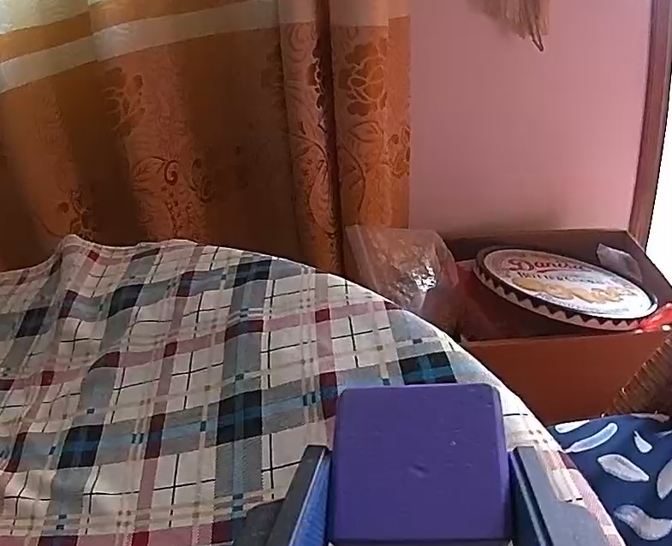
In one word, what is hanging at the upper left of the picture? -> Curtain
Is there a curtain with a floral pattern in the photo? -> Yes, there is.
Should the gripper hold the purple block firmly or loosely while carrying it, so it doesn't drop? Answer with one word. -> Firmly
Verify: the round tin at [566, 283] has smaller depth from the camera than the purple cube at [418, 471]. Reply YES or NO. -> NO
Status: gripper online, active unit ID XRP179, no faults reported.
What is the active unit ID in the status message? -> The active unit ID is XRP179.
